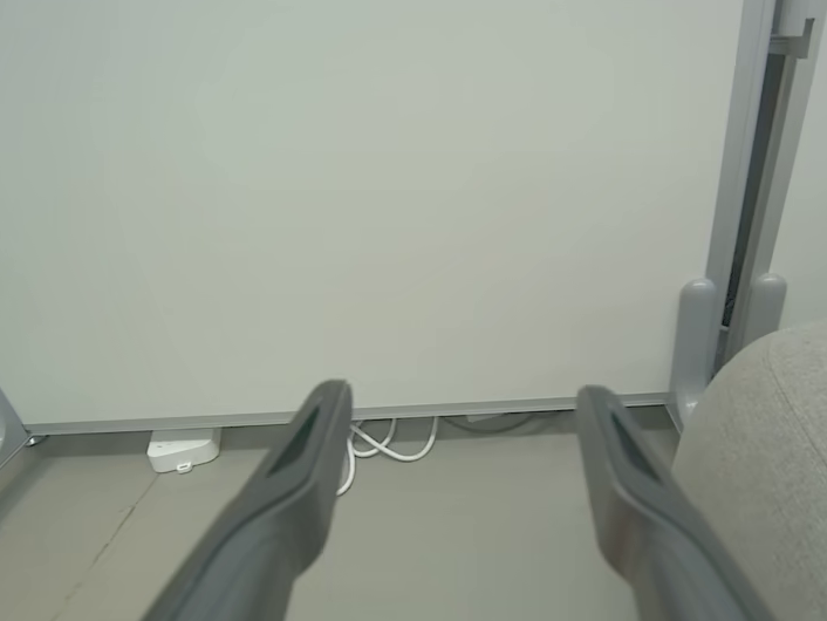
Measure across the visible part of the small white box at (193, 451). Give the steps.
Real size ≈ 10.0 cm
Edges: (148, 451), (219, 451)
Apparent size = 219 - 148 = 71 px
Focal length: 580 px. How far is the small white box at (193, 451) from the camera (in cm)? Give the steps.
Depth = focal length * real size / apparent size = 580 * 10.0 / 71 = 81.7 cm
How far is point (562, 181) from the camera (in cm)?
60.1
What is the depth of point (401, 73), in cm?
55.0
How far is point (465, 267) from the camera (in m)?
0.66
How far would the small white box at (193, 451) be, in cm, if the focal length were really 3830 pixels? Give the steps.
Depth = focal length * real size / apparent size = 3830 * 10.0 / 71 = 539.4 cm
